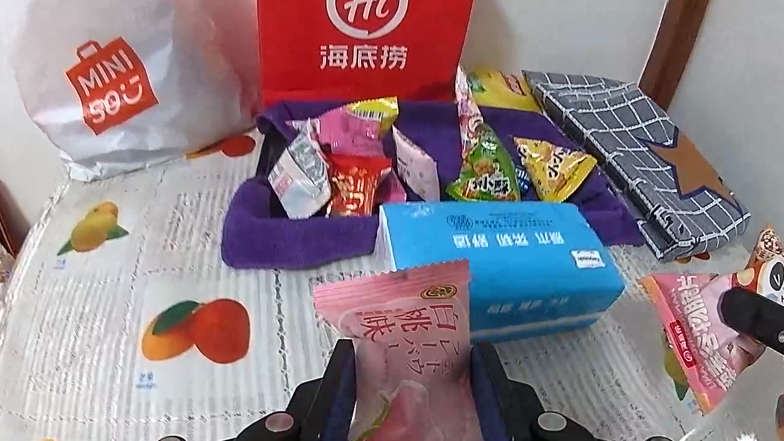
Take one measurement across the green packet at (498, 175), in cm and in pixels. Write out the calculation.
Actual span ≈ 5.4 cm
Endpoints: (465, 158), (518, 186)
Span in pixels = √((518 - 465)² + (186 - 158)²) = 60 px
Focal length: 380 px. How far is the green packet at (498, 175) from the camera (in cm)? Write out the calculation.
Distance = focal length · actual span / span in pixels = 380 · 5.4 / 60 = 34.2 cm
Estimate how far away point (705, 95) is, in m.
0.49
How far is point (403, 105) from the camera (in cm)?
41.0
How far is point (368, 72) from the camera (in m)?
0.38
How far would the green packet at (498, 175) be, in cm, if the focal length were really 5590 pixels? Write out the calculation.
Distance = focal length · actual span / span in pixels = 5590 · 5.4 / 60 = 503.1 cm
